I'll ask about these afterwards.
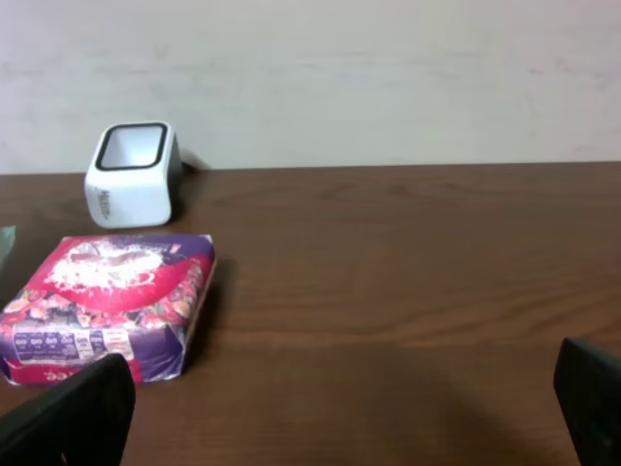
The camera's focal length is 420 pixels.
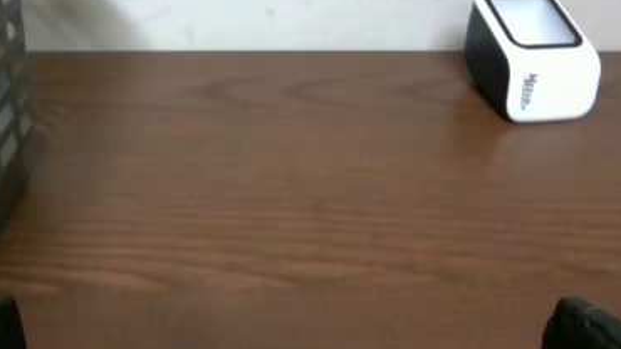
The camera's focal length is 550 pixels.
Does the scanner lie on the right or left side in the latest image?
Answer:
right
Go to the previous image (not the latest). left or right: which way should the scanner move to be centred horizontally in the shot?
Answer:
right
